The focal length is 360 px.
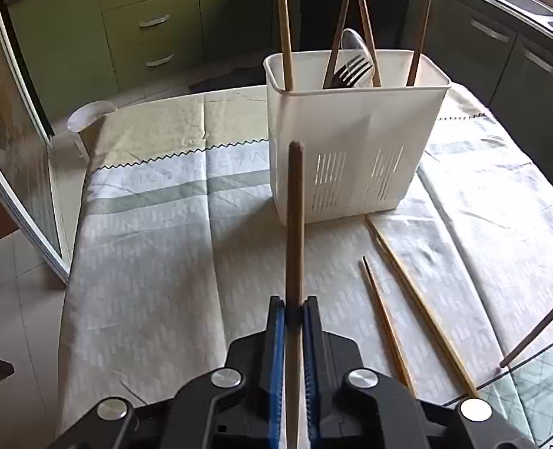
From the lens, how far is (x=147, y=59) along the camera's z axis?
159.1 centimetres

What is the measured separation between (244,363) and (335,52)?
26.2 cm

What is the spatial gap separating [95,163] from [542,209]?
581 millimetres

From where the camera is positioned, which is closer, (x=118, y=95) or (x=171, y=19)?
(x=171, y=19)

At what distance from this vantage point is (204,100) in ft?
1.64

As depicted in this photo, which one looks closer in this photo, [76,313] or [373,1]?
[76,313]

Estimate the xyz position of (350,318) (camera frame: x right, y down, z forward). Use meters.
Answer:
(0.064, 0.082, 0.304)

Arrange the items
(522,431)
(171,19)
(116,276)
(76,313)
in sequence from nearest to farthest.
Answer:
(522,431) → (76,313) → (116,276) → (171,19)

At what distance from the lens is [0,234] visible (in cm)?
120.5

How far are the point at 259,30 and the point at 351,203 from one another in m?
1.78

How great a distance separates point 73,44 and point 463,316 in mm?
1742

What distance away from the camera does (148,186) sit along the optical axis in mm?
397

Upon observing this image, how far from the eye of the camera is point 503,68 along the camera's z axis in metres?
0.81

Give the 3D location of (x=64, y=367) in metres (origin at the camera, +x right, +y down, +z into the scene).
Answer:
(-0.192, 0.129, 0.268)

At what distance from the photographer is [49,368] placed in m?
0.91

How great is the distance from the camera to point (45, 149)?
1.42 m

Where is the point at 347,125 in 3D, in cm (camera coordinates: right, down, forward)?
(5.3, -7.5, 26.4)

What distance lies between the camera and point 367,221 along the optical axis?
36.7 centimetres

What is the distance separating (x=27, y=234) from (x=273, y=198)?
846 millimetres

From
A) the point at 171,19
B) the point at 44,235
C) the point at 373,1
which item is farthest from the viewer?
the point at 171,19

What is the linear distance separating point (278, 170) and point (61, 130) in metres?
1.76

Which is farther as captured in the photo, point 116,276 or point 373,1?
point 373,1

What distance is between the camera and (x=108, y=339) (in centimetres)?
28.6
